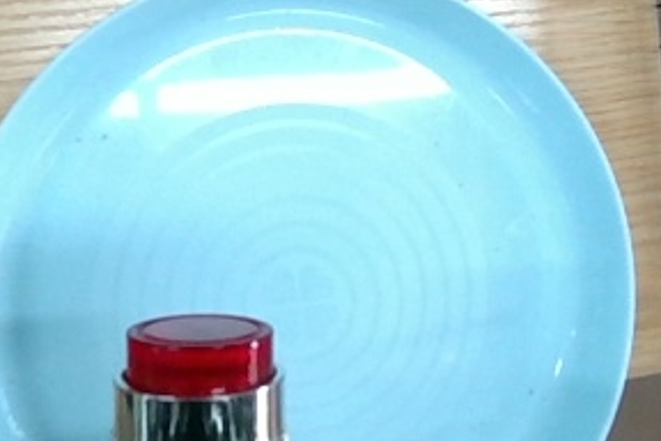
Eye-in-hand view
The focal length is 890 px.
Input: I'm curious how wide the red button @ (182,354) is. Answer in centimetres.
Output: Approximately 2.0 cm.
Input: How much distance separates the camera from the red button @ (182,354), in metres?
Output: Roughly 0.120 m from the viewpoint.
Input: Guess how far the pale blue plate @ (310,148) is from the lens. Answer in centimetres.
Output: Approximately 25.1 cm.
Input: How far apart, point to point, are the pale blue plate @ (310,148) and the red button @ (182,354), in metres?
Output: Best guess: 0.138 m.
